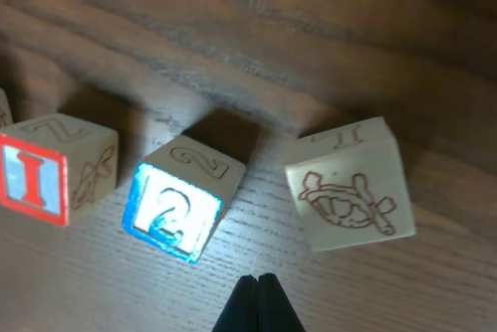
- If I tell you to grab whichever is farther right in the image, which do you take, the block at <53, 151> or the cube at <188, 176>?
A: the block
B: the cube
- B
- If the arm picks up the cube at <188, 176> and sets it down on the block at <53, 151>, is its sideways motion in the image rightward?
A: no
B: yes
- A
